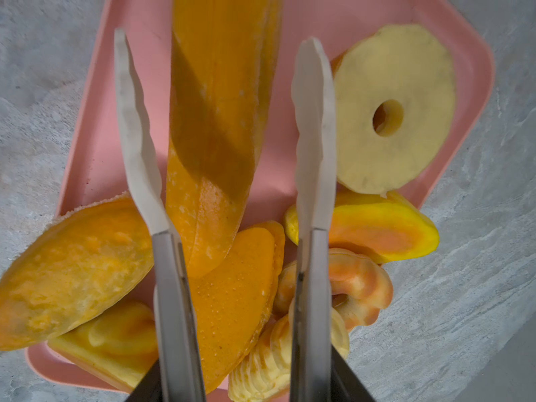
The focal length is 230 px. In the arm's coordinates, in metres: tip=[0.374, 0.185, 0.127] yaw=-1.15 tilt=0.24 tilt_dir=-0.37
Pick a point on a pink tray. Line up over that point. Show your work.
Pink tray: at (341, 21)
Going straight down, the gripper lands at: (228, 259)
Offset right in the picture ≈ 0.085 m
Offset up in the picture ≈ 0.150 m
Picture right, in the arm's axes = (cos(yaw), sin(yaw)) = (cos(-1.15), sin(-1.15)) = (0.408, -0.913)
Picture up, in the arm's axes = (-sin(yaw), cos(yaw)) = (0.913, 0.408)
Move = offset right * picture right + offset up * picture up = 0.085 * (0.408, -0.913) + 0.150 * (0.913, 0.408) = (0.172, -0.016) m
Goal = tip + move = (0.374, 0.185) + (0.172, -0.016) = (0.546, 0.169) m
Distance to move = sqrt(0.172^2 + (-0.016)^2) = 0.173 m
Lined up already (within 0.02 m)? 0.173 >= 0.02, so no
